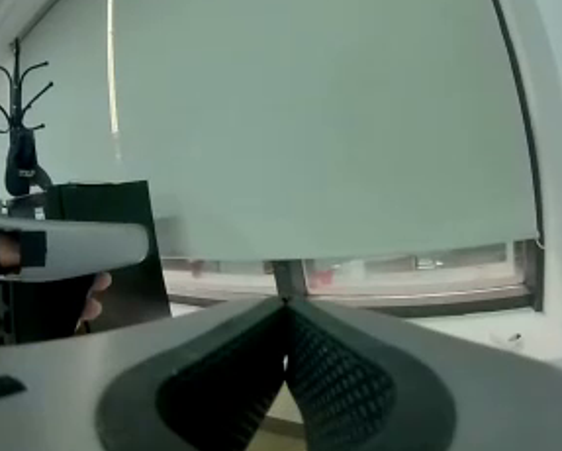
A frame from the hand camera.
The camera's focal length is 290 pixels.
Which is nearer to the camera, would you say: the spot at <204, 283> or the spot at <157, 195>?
the spot at <157, 195>
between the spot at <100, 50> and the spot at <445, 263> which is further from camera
the spot at <100, 50>
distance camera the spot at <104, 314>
0.88 metres
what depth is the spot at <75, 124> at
1.55 metres
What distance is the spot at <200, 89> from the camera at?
1.09 metres
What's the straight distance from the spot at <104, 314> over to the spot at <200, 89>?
0.89 metres
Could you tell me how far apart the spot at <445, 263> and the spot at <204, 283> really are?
1.22 metres
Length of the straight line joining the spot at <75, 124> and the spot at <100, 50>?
0.49 metres
